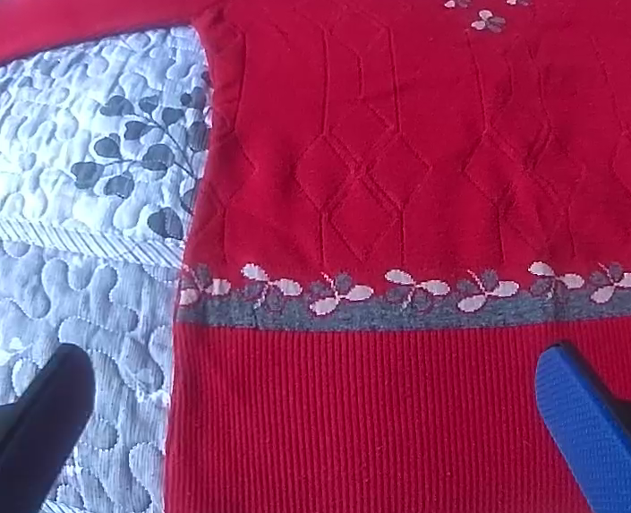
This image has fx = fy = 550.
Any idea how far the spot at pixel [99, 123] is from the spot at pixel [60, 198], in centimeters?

roughly 6.4 centimeters

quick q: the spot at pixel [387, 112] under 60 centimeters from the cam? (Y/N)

Y

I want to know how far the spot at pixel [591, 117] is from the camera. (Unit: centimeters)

roughly 33.8 centimeters

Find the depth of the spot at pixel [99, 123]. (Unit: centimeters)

roughly 36.0 centimeters

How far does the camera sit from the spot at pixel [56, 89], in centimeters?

roughly 38.0 centimeters

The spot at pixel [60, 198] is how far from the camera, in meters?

roughly 0.331 meters

